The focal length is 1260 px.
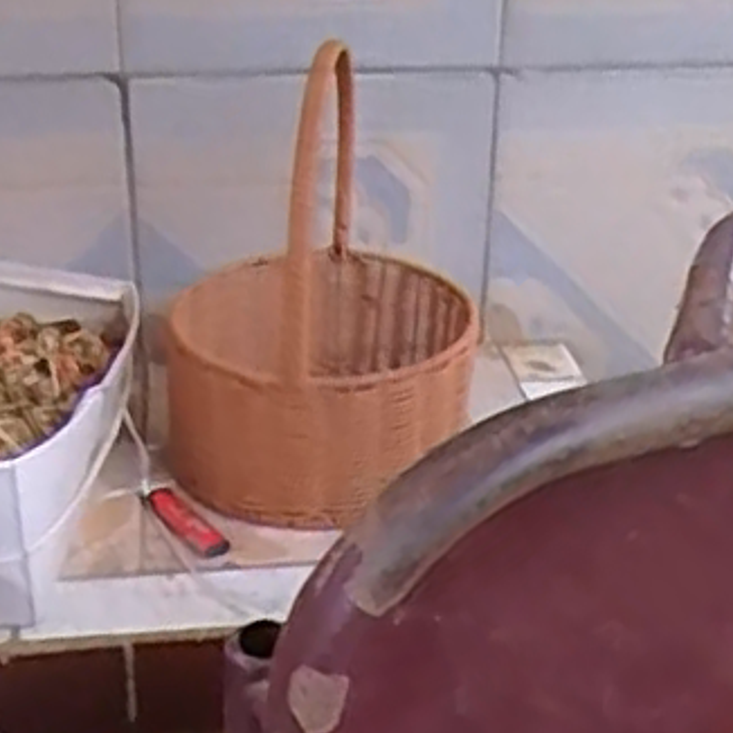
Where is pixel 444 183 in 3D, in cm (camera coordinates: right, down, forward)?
(6.5, -15.4, 105.4)

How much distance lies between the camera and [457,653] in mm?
328

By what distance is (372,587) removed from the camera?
280mm

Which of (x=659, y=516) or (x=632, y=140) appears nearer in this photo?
(x=659, y=516)

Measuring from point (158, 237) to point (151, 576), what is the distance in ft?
1.131

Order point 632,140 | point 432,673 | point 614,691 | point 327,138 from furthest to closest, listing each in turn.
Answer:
point 632,140
point 327,138
point 614,691
point 432,673

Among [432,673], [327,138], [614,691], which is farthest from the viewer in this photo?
[327,138]

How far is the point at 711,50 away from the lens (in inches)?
40.16

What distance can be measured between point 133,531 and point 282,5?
0.404 meters

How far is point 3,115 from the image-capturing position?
3.330 ft

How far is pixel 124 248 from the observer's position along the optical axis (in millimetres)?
1044

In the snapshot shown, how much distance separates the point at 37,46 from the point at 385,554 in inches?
31.10

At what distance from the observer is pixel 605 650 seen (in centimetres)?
35.5

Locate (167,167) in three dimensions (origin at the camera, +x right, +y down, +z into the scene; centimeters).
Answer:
(-16.0, -16.0, 99.9)

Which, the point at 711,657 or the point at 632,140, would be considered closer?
the point at 711,657

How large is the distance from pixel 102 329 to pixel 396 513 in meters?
0.711

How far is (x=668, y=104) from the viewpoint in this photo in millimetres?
1038

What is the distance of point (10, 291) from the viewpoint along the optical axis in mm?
976

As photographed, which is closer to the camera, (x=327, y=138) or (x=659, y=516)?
(x=659, y=516)

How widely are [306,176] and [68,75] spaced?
330mm

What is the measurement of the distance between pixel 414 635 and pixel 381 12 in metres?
0.738

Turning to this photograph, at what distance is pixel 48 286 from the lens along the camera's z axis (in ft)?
3.220

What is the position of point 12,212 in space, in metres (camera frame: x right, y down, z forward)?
(-0.285, -0.124, 0.998)
